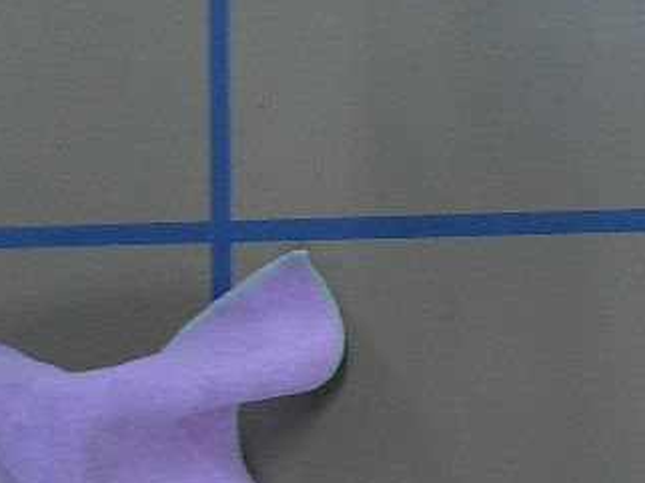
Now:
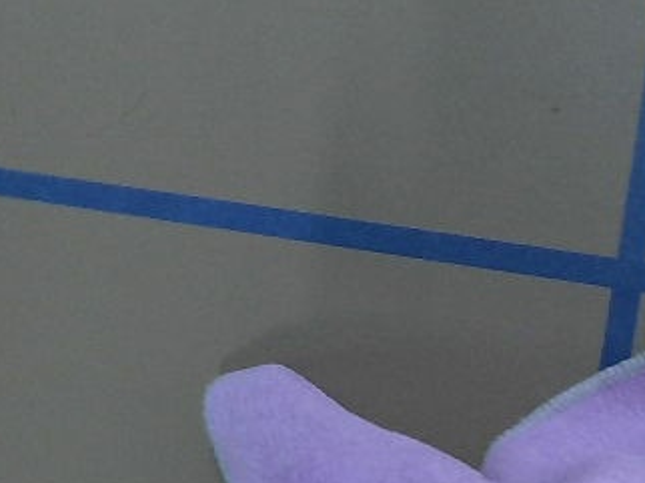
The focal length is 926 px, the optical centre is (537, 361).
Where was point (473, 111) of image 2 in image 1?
[96, 133]
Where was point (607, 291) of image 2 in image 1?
[208, 245]
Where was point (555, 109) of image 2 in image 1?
[152, 122]
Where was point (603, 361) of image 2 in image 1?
[213, 296]
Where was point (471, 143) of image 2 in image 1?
[98, 156]
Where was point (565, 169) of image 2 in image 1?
[165, 163]
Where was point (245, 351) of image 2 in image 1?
out of view
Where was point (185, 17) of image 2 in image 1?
out of view
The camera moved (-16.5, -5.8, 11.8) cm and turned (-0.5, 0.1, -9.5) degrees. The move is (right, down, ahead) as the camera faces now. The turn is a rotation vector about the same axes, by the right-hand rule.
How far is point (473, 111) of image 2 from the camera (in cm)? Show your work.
In image 1: (96, 133)
Lens distortion: small
With the camera's turn undone = (96, 133) rotated by (0.5, -0.1, 9.5) degrees = (137, 54)
Shift in x = 137 - 473 = -336 px
Pixels from centre = 137 - 537 = -400 px
Depth = (focal length * move right - pixels from centre * move ahead) / shift = (926 * (-16.5) - (-400) * 11.8) / (-336) = (-15279 - (-4720)) / (-336) = -10559 / (-336) = 31.4 cm
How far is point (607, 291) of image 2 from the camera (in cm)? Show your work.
In image 1: (208, 245)
Lens distortion: small
With the camera's turn undone = (208, 245) rotated by (0.5, -0.1, 9.5) degrees = (230, 184)
Shift in x = 230 - 607 = -377 px
Pixels from centre = 230 - 537 = -307 px
Depth = (focal length * move right - pixels from centre * move ahead) / shift = (926 * (-16.5) - (-307) * 11.8) / (-377) = (-15279 - (-3622.6)) / (-377) = -11656.4 / (-377) = 30.9 cm
